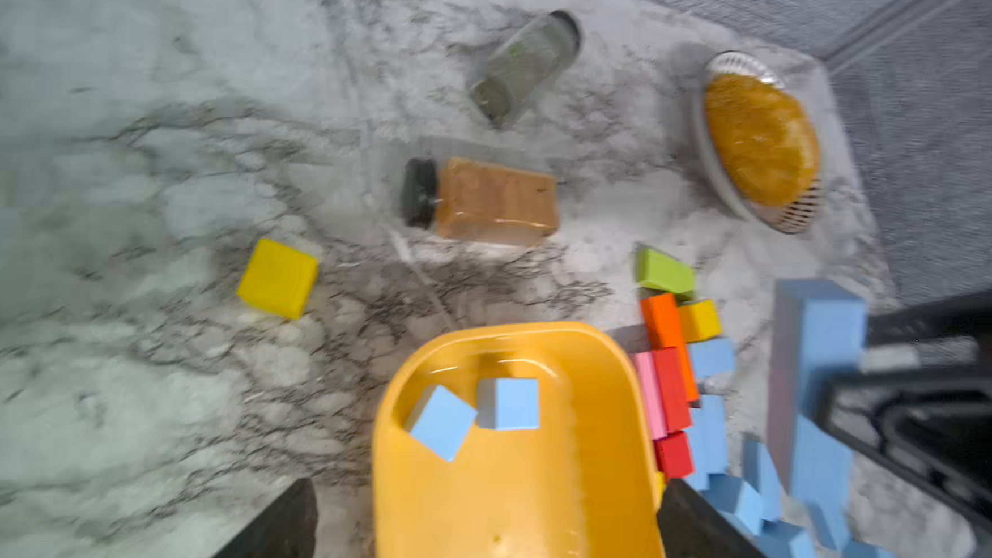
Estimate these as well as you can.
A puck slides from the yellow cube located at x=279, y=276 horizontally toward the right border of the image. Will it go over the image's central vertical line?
yes
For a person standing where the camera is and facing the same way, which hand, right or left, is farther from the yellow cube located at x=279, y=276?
right
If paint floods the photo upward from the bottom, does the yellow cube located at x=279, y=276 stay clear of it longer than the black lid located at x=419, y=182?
no
